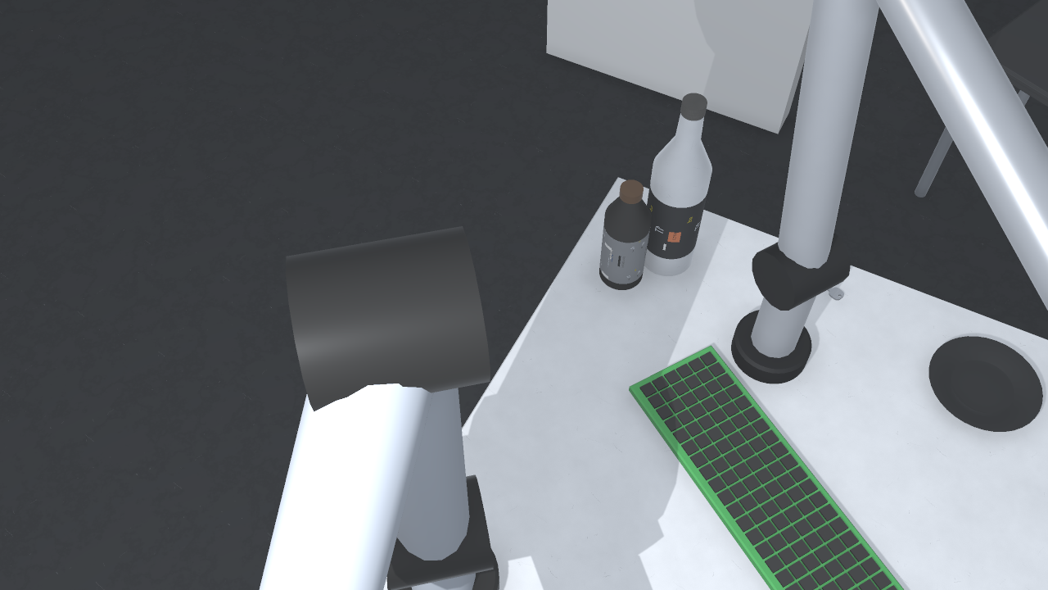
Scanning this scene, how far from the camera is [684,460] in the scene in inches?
48.79

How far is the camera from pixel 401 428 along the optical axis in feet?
1.917

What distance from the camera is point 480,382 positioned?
601 mm

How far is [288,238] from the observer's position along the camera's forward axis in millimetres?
2437

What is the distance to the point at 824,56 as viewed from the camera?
0.948 meters

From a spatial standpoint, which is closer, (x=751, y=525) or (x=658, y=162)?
(x=751, y=525)

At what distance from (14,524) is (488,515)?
4.215 feet

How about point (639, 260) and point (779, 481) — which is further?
point (639, 260)

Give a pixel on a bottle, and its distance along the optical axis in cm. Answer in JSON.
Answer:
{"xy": [679, 192], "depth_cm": 127.3}

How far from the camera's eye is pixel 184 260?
7.870 feet

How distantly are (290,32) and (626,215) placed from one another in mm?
1888

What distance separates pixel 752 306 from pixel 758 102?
1.327 m

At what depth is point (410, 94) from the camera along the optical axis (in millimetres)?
2722

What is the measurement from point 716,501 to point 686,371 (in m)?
0.181

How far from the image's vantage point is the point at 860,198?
250.4 centimetres

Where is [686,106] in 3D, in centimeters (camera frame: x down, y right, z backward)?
(-22.4, 19.3, -118.9)

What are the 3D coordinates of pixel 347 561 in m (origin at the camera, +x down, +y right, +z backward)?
(0.156, -0.103, -0.584)

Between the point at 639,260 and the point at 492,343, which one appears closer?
the point at 639,260
